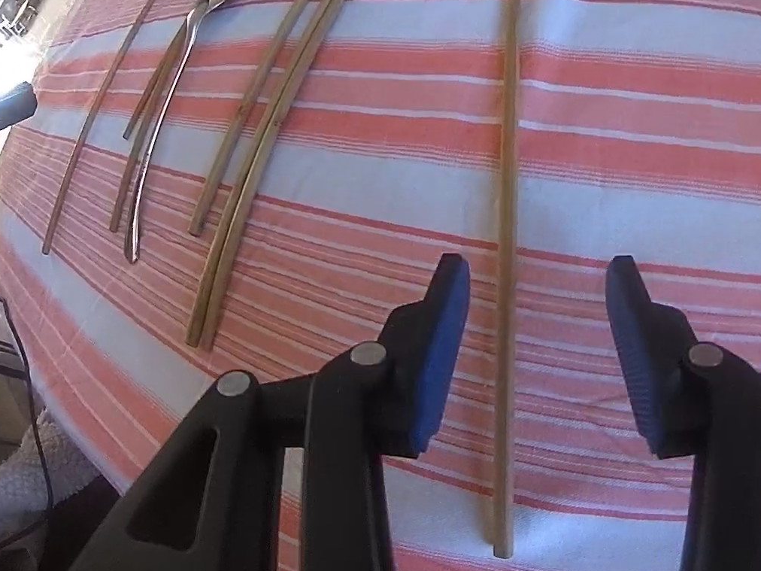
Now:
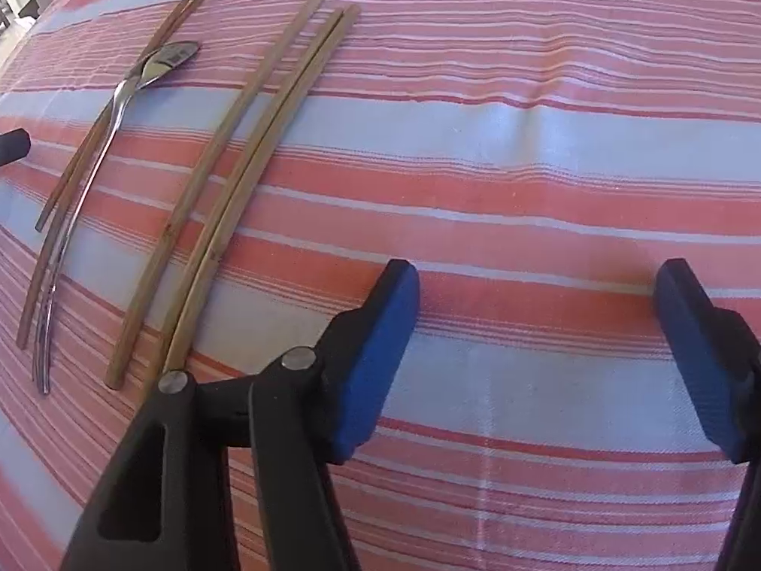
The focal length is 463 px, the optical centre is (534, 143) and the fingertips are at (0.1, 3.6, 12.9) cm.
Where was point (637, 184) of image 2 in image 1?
[596, 54]
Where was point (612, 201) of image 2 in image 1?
[575, 66]
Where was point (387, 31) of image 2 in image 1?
out of view
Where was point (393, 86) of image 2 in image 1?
out of view
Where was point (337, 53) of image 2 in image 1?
out of view
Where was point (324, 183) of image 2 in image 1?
[361, 63]
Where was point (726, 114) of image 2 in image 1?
[673, 0]
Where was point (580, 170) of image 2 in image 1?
[551, 44]
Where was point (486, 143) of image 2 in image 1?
[482, 26]
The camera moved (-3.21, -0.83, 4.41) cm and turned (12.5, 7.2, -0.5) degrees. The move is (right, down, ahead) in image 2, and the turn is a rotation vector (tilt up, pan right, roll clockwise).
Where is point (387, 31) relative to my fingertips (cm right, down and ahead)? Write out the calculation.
In image 1: out of view, so can't triangulate
Estimated depth ≈ 19.1 cm
Right of the camera ≈ -6.4 cm
Down from the camera ≈ -4.9 cm
From the fingertips = (right, down, depth) − fingertips = (-6.4, -4.9, 19.1) − (0.1, 3.6, 12.9) = (-6.5, -8.5, 6.2) cm
Between the fingers? no
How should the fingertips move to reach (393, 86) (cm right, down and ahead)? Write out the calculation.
In image 1: out of view, so can't triangulate
Estimated depth ≈ 16.9 cm
Right of the camera ≈ -5.4 cm
Down from the camera ≈ -2.2 cm
From the fingertips = (right, down, depth) − fingertips = (-5.4, -2.2, 16.9) − (0.1, 3.6, 12.9) = (-5.5, -5.8, 4.0) cm
Between the fingers? no
